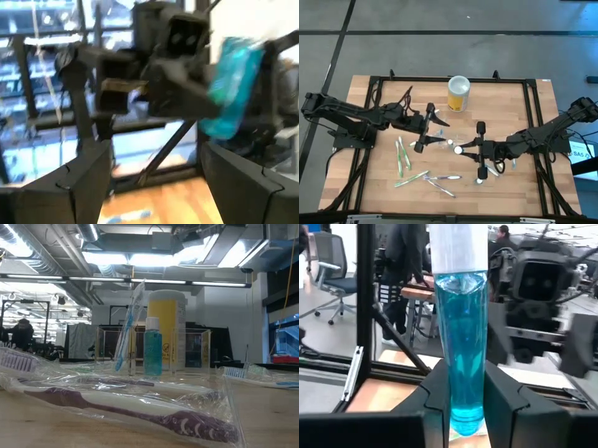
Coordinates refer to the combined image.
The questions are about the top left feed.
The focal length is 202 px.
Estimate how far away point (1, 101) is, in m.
2.893
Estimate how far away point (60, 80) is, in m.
0.522
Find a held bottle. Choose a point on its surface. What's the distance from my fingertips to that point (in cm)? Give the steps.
Where the fingertips would meet: at (156, 149), depth ~ 11.0 cm
Held bottle: at (232, 87), depth ~ 13.6 cm
Forward = object depth - fingertip depth = 13.6 - 11.0 = 2.6 cm
Right of the fingertips ~ 5.4 cm
Down from the fingertips ~ -3.7 cm
Straight-line distance = sqrt(forward**2 + right**2 + down**2) = sqrt(2.6**2 + 5.4**2 + (-3.7)**2) = 7.0 cm
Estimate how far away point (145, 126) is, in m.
1.087
